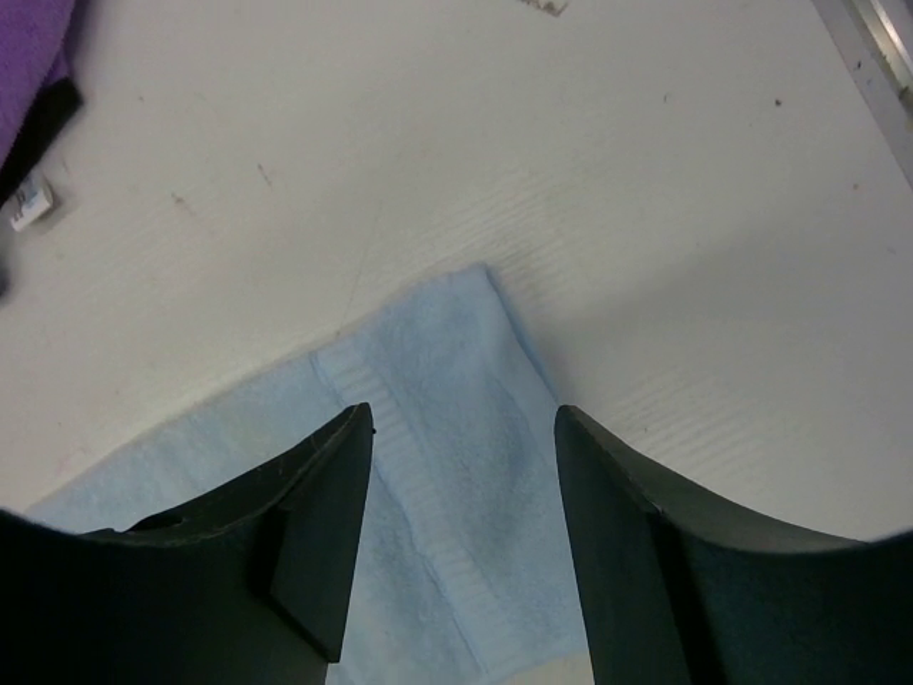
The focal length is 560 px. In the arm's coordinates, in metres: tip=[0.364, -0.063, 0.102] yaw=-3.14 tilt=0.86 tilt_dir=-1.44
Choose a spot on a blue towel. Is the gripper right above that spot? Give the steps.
Blue towel: at (442, 386)
Spot straight below the gripper: (496, 388)
Offset right in the picture ≈ -0.023 m
Offset up in the picture ≈ 0.000 m
Picture right, in the arm's axes = (cos(yaw), sin(yaw)) = (cos(-3.14), sin(-3.14)) = (-1.000, -0.002)
Picture up, in the arm's axes = (-sin(yaw), cos(yaw)) = (0.002, -1.000)
Move = offset right × picture right + offset up × picture up = -0.023 × (-1.000, -0.002) + 0.000 × (0.002, -1.000) = (0.023, 0.000) m
New position = tip + move = (0.364, -0.063) + (0.023, 0.000) = (0.387, -0.063) m
Length of the move = √(0.023² + 0.000²) = 0.023 m
Lined up (within 0.02 m)? 0.023 ≥ 0.02, so no
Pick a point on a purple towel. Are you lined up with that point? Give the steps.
Purple towel: at (29, 57)
Spot straight below the gripper: (496, 388)
Offset right in the picture ≈ -0.199 m
Offset up in the picture ≈ 0.140 m
Picture right, in the arm's axes = (cos(yaw), sin(yaw)) = (cos(-3.14), sin(-3.14)) = (-1.000, -0.002)
Picture up, in the arm's axes = (-sin(yaw), cos(yaw)) = (0.002, -1.000)
Move = offset right × picture right + offset up × picture up = -0.199 × (-1.000, -0.002) + 0.140 × (0.002, -1.000) = (0.199, -0.140) m
New position = tip + move = (0.364, -0.063) + (0.199, -0.140) = (0.563, -0.203) m
Length of the move = √(0.199² + (-0.140)²) = 0.243 m
Lined up (within 0.02 m)? 0.243 ≥ 0.02, so no
